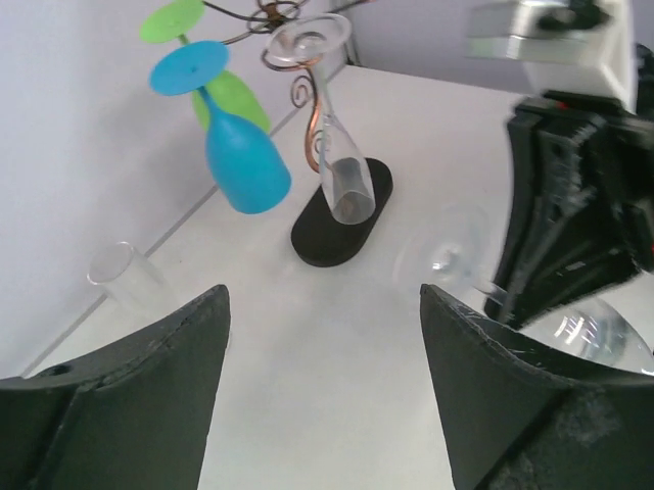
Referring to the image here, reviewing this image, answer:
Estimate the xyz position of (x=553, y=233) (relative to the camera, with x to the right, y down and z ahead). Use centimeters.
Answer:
(11.5, -0.6, 20.3)

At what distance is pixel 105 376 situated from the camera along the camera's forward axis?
0.07 metres

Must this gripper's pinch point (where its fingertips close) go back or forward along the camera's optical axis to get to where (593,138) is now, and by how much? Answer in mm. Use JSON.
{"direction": "forward", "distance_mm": 23}

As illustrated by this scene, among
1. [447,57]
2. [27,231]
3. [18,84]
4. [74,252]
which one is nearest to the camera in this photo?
[18,84]

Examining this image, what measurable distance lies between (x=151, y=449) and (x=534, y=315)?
0.21m

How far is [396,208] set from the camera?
2.065 ft

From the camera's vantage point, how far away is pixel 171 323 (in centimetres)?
10.5

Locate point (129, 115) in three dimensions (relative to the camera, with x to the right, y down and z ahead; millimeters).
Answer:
(-322, -209, 633)

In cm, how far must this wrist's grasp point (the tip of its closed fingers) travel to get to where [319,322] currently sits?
40.6

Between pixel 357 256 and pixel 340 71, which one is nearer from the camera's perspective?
pixel 357 256

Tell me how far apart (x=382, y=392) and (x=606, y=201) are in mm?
345

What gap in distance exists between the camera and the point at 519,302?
0.735ft

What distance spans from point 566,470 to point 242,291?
1.891 feet

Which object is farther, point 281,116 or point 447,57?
point 281,116

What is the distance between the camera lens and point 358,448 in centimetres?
43.8

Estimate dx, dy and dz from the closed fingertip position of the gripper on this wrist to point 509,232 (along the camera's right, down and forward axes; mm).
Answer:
(107, -26, 83)

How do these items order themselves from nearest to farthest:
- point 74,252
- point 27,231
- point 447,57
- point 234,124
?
point 234,124, point 27,231, point 74,252, point 447,57

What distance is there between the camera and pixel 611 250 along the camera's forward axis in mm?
211

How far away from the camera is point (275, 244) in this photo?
2.145ft

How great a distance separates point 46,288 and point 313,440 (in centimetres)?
49.6

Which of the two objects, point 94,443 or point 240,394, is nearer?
point 94,443

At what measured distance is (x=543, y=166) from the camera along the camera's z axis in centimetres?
20.5

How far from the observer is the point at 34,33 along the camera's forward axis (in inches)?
19.92

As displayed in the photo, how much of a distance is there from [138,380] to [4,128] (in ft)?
2.01

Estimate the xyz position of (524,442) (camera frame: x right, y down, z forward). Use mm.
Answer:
(36, 36, 72)

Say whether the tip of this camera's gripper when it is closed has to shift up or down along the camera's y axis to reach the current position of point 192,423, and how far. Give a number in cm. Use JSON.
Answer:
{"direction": "down", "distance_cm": 3.1}
